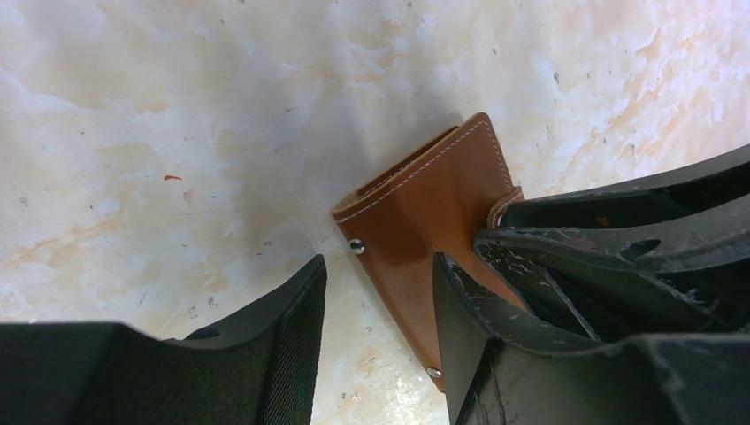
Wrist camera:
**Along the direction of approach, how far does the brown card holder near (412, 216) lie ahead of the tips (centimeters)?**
Around 1.6 cm.

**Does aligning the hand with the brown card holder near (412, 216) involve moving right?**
Yep.

